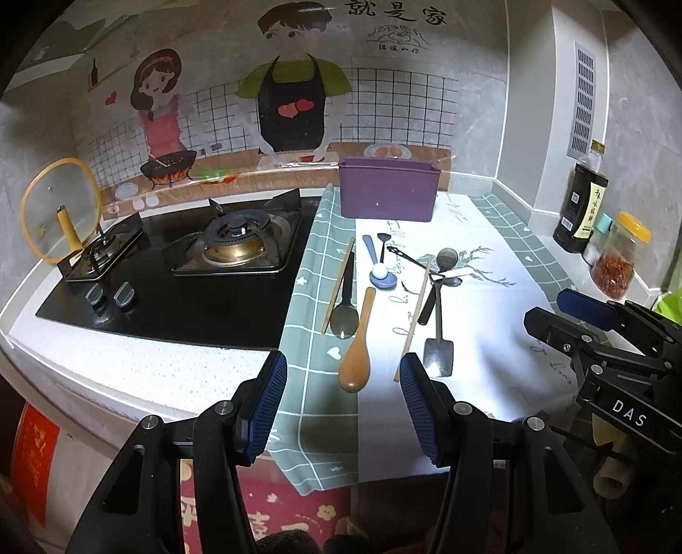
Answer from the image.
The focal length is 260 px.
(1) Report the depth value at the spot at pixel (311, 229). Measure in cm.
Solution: 43.5
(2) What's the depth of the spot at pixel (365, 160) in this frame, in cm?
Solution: 48.7
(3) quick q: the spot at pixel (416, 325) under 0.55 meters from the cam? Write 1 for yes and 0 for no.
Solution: 1
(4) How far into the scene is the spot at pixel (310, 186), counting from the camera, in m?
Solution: 0.631
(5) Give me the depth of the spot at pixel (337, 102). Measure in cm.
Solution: 50.2
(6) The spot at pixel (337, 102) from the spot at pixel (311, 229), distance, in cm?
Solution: 34.4
